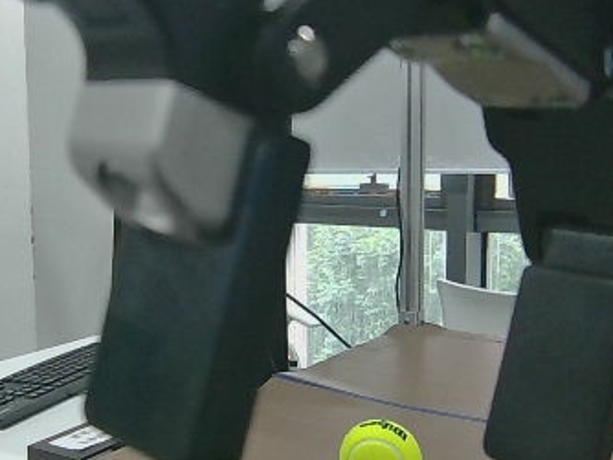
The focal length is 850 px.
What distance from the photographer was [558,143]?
0.170 m

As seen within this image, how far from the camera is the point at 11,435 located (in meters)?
1.133

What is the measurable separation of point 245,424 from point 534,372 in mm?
86

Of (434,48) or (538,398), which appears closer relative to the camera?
(434,48)

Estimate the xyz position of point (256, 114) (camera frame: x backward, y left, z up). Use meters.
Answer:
(-0.108, 0.006, 0.015)

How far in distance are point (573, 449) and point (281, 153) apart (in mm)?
103

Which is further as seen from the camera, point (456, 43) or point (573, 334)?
point (573, 334)

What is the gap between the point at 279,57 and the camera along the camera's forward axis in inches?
4.21

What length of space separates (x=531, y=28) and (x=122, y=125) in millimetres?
67

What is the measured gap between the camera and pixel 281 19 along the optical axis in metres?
0.107

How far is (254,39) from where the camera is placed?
0.105 metres

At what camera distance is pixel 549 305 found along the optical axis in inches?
7.18

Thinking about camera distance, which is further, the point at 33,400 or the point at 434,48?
the point at 33,400

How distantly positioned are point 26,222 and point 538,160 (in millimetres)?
2173

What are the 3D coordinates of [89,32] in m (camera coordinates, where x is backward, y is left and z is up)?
(-0.106, 0.028, 0.025)

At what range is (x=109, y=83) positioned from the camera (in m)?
0.106

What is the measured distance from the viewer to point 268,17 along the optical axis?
10.6cm

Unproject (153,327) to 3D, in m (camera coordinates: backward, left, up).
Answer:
(-0.119, 0.022, -0.014)

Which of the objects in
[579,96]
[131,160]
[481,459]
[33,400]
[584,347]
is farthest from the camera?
[33,400]

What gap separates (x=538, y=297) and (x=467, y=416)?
0.794 m

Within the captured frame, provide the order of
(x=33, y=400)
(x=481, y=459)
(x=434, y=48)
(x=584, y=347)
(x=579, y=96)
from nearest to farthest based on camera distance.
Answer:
(x=434, y=48)
(x=579, y=96)
(x=584, y=347)
(x=481, y=459)
(x=33, y=400)

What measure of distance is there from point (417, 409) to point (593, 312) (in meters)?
0.809

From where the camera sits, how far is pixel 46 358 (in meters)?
1.522
